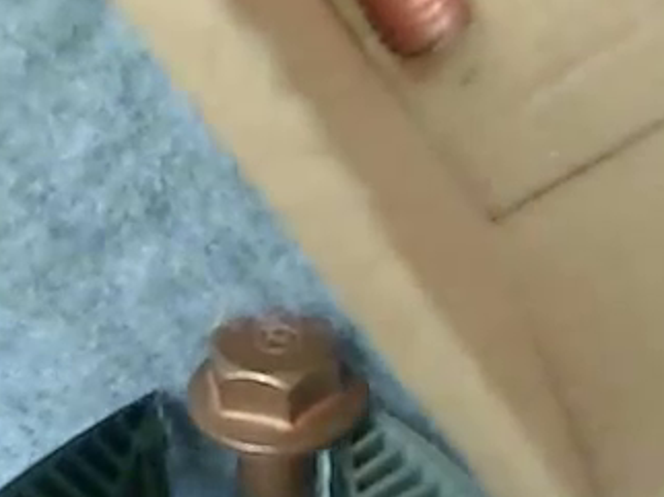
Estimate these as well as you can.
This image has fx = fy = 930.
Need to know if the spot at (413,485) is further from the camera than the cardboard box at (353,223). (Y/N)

Y.

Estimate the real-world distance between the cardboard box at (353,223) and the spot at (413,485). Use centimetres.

Roughly 5.5 centimetres.

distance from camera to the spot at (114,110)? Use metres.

Roughly 0.103 metres.

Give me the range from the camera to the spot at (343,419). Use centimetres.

Roughly 10.5 centimetres.

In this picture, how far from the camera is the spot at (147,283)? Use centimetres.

Roughly 11.2 centimetres.

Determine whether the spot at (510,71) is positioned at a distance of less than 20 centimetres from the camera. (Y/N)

Y.

